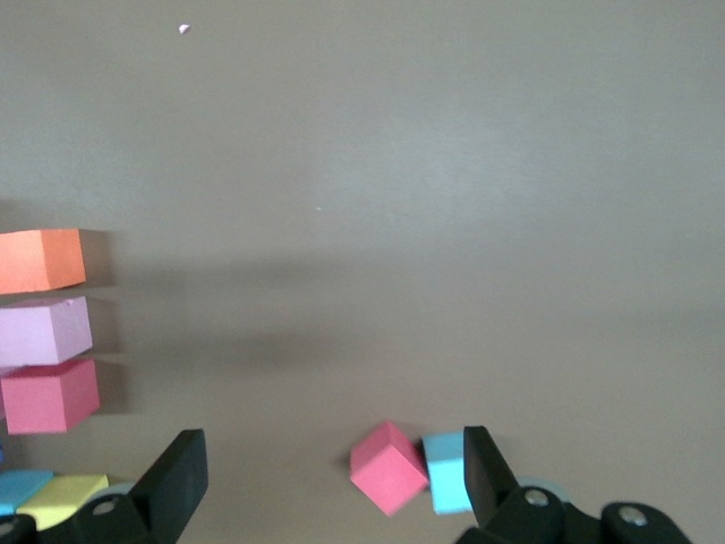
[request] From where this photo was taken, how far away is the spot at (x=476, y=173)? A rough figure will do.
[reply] 473 millimetres.
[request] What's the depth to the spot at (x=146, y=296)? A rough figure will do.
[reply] 489 millimetres.
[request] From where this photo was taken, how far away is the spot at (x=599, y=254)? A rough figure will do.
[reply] 487 millimetres.
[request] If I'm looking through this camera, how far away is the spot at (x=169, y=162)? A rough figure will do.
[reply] 468 millimetres.
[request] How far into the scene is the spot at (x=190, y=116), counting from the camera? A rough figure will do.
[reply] 462 millimetres.
